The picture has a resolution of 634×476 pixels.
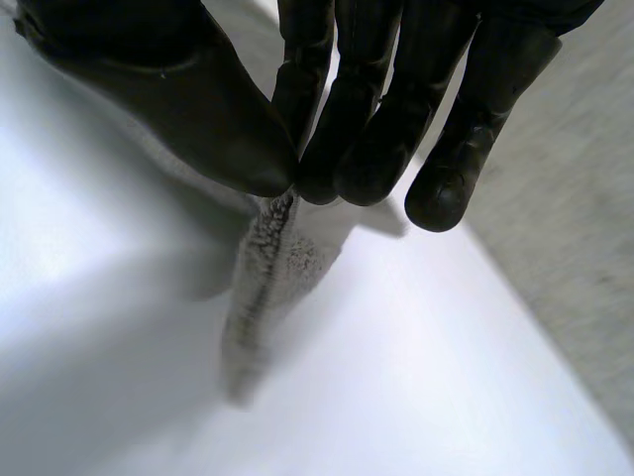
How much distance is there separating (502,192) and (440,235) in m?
0.13

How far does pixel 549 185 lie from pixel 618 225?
9.2 cm

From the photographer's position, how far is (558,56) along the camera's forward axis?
490 millimetres

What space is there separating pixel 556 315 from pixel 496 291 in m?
0.10

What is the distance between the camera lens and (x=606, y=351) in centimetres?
51.5

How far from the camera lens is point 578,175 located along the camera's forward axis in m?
0.50

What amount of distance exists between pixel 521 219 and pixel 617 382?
0.25m

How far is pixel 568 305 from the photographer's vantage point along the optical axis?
0.53m

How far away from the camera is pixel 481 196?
0.57m

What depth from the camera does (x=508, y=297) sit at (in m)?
0.55

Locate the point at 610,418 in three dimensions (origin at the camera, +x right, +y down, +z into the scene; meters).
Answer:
(0.404, 0.250, 0.526)

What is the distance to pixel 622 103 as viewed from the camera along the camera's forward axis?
0.46 meters

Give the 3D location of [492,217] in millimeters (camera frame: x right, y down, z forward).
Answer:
(263, -25, 571)

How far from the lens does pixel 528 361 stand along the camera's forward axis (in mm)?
484

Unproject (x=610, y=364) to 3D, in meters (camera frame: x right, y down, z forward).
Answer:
(0.396, 0.173, 0.514)

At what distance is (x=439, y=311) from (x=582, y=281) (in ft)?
0.80

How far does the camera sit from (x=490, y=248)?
1.899 ft

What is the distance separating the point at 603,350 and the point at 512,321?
5.11 inches
